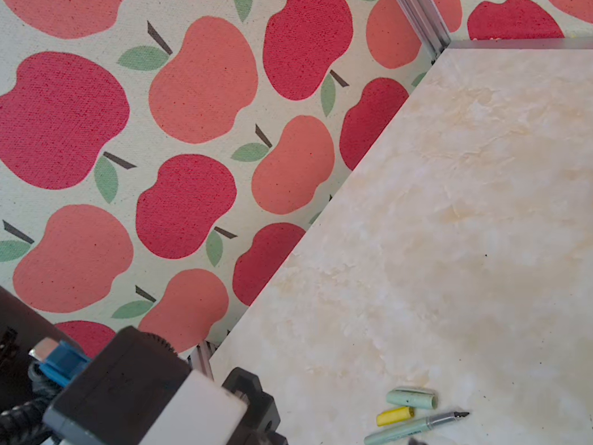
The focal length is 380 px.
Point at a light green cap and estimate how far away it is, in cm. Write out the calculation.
Position in the image: (407, 396)
Edges: (387, 393), (436, 400)
Span in pixels = √((436 − 387)² + (400 − 393)²) = 49 px
Physical span ≈ 5.5 cm
Depth = focal length × physical span / span in pixels = 380 × 5.5 / 49 = 42.7 cm
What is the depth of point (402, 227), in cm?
55.3
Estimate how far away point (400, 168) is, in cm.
62.1
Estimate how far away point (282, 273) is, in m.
0.698
